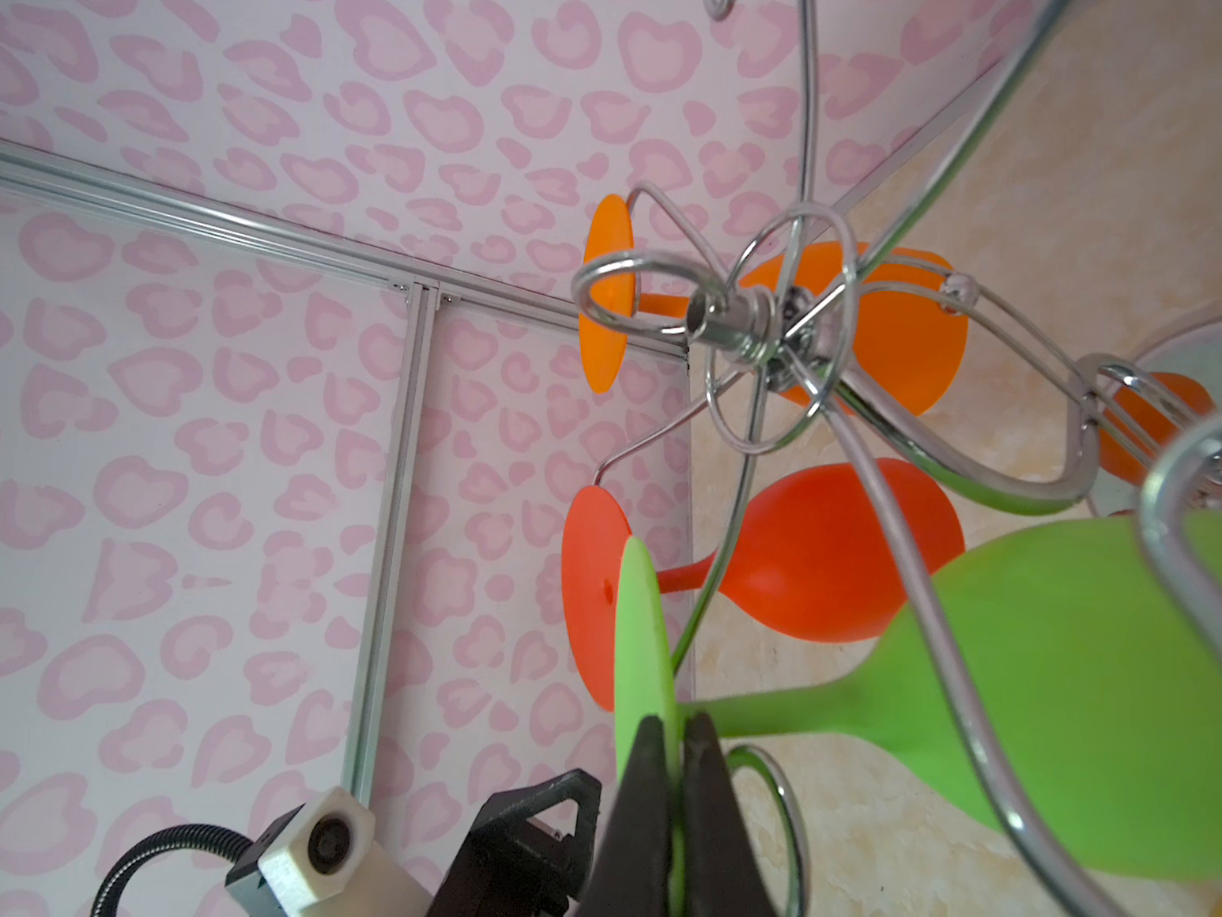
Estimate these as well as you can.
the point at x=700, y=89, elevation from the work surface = 18.8 centimetres
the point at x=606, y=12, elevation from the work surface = 28.9 centimetres
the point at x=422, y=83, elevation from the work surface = 41.3 centimetres
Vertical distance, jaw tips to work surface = 35.1 centimetres
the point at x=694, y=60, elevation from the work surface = 20.6 centimetres
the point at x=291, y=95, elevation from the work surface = 52.0 centimetres
